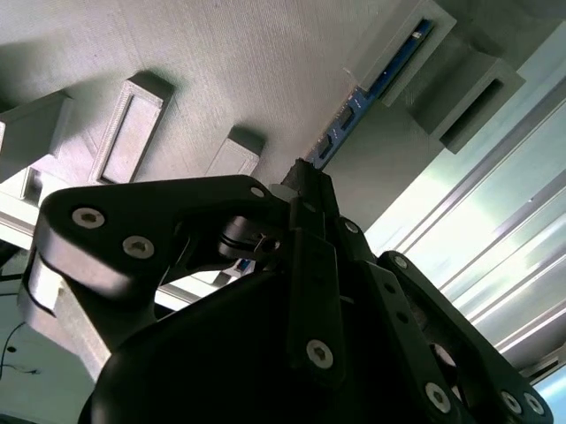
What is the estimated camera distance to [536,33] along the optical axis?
0.453 ft

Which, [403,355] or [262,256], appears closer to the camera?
[403,355]

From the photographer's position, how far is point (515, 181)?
180mm

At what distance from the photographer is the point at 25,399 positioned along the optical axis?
166.5 cm

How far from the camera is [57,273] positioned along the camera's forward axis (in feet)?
0.239

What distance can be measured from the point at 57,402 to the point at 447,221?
2102mm

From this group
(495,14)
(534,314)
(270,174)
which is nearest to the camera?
(495,14)

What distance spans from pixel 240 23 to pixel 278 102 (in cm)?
3.5

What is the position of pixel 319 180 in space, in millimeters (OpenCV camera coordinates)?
(16, -12, 146)

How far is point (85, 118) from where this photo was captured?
0.537 ft

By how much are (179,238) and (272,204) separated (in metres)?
0.034

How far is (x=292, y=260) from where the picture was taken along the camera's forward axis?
0.302ft

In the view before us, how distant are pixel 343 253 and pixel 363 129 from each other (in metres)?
0.073

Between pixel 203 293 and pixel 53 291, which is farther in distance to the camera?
pixel 203 293

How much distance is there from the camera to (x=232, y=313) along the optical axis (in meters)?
0.076

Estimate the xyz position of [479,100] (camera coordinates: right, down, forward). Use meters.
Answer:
(0.076, -0.042, 0.133)

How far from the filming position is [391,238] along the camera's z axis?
0.201 m

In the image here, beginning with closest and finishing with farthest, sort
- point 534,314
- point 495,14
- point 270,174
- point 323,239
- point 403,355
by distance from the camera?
1. point 403,355
2. point 323,239
3. point 495,14
4. point 270,174
5. point 534,314

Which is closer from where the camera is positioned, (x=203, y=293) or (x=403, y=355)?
(x=403, y=355)

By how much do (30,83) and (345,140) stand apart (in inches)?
5.63

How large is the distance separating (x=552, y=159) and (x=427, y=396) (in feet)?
0.540

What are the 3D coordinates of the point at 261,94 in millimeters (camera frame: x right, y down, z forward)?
(-9, -51, 154)

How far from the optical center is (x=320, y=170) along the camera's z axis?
0.515ft
